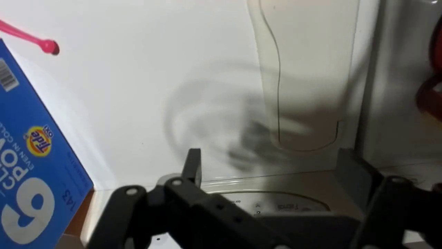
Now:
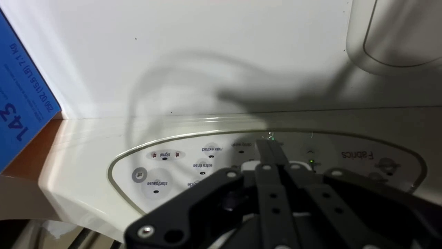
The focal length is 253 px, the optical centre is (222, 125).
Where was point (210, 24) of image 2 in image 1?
[186, 133]
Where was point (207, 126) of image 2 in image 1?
hidden
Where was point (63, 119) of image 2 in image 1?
[94, 190]
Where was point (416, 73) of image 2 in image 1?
[318, 152]
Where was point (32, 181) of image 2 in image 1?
[76, 236]
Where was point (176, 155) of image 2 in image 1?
hidden
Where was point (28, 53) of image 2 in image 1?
[75, 154]
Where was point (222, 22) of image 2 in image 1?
[193, 132]
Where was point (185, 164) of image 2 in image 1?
hidden
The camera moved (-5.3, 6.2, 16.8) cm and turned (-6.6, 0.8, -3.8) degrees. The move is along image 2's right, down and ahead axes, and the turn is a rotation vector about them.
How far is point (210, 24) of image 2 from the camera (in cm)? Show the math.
In image 1: (186, 133)
Lens distortion: small
Corrected for the turn = (186, 133) rotated by (6.6, -0.8, 3.8) degrees = (183, 101)
Parallax in y = 101 - 24 = 77 px
Pixels from centre = 101 - 125 = -24 px
Depth = (focal length * move down - pixels from centre * move ahead) / parallax = (253 * 6.2 - (-24) * 16.8) / 77 = (1568.6 - (-403.2)) / 77 = 1971.8 / 77 = 25.6 cm
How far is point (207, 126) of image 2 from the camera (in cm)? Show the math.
In image 1: hidden, so can't triangulate
Estimated depth ≈ 31.8 cm
